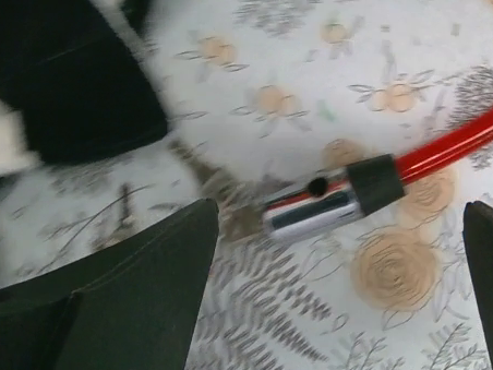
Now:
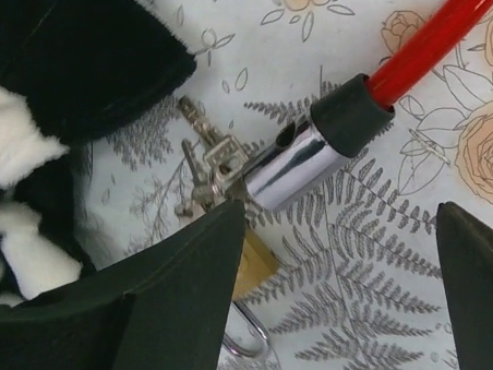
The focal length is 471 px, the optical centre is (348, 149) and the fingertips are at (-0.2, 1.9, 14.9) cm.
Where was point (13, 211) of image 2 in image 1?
out of view
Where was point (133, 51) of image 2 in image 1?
[127, 105]
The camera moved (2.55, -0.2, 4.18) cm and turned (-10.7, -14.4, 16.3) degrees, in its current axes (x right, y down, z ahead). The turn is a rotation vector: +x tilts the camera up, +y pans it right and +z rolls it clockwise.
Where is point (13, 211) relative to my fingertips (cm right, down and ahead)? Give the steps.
In image 1: out of view, so can't triangulate
Depth: about 19.9 cm
Right of the camera: about -14.3 cm
Down from the camera: about 2.7 cm
Offset = (right, down, depth) - fingertips = (-14.3, 2.7, 19.9) - (-0.2, 1.9, 14.9) = (-14.1, 0.8, 5.0) cm
Between the fingers? no
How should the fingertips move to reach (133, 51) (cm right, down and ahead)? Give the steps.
In image 1: (127, 105)
Lens distortion: small
Without the rotation = (127, 105) rotated by (10.7, 14.4, -16.3) degrees = (239, 67)
Disparity in x = 239 - 133 = 106 px
Pixels from centre = 239 - 348 = -109 px
Depth = (focal length * move right - pixels from centre * move ahead) / disparity = (471 * 2.55 - (-109) * 4.18) / 106 = (1201.05 - (-455.62)) / 106 = 1656.67 / 106 = 15.6 cm
Right of the camera = (x - centre x) * depth / focal length = (133 - 348) * 15.6 / 471 = -7.1 cm
Down from the camera = (y - centre y) * depth / focal length = (51 - 149) * 15.6 / 471 = -3.2 cm
Offset = (right, down, depth) - fingertips = (-7.1, -3.2, 15.6) - (-0.2, 1.9, 14.9) = (-6.9, -5.1, 0.7) cm
Between the fingers? no
